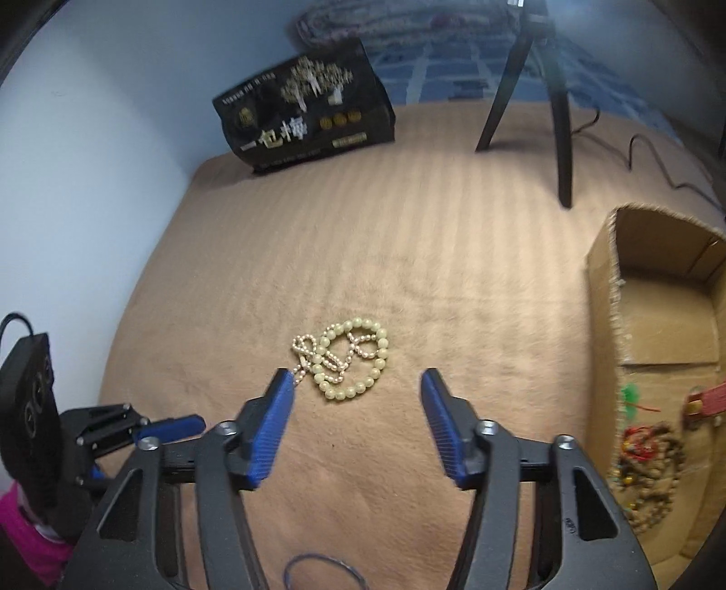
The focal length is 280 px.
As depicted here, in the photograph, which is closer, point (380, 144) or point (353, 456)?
point (353, 456)

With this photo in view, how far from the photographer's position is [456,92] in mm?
365

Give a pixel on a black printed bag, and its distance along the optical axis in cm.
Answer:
(304, 108), 29.5 cm

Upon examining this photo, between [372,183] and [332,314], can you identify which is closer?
[332,314]

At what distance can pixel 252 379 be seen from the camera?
22.8 centimetres

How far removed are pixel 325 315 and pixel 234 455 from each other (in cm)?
16.8

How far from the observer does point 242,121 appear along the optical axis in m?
0.316

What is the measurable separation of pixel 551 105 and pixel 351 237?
0.232 metres

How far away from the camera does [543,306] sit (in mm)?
167

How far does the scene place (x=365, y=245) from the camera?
0.251 metres

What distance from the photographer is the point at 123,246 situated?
0.398 m

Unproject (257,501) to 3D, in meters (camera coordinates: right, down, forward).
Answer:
(-0.081, 0.162, 0.173)

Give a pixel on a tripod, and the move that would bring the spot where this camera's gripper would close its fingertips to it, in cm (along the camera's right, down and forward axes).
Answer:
(560, 114), offset (17.2, -19.6, 1.9)

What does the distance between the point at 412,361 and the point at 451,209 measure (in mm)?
143

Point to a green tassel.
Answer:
(629, 394)

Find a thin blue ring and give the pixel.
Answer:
(318, 572)

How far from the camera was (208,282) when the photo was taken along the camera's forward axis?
31.9cm

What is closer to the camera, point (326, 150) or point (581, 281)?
point (581, 281)

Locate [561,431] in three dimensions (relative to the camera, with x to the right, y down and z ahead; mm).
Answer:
(128, 81, 126)

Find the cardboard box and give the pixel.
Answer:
(658,317)

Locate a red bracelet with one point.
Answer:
(708,397)

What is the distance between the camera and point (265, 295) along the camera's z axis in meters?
0.269

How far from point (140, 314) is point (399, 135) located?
19.19 inches
